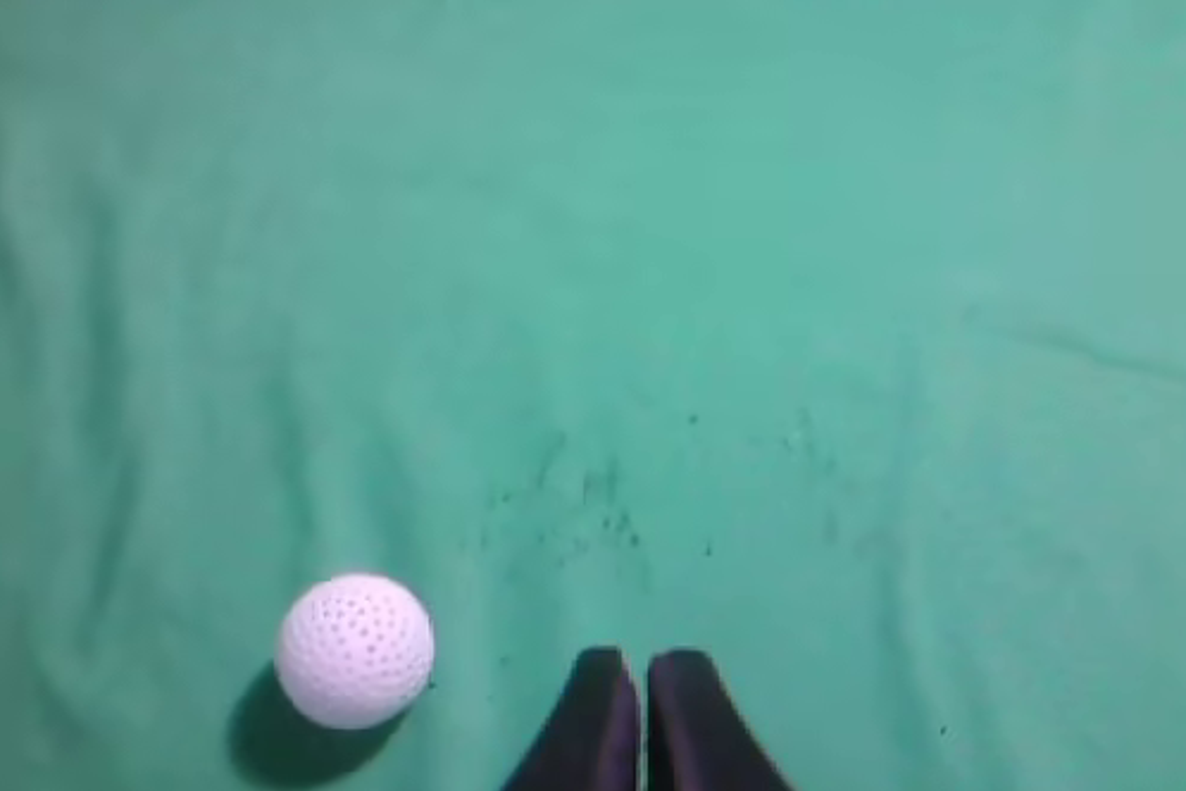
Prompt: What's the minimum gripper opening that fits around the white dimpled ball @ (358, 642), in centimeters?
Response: 3.8

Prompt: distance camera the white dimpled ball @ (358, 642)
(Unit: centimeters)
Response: 29.3

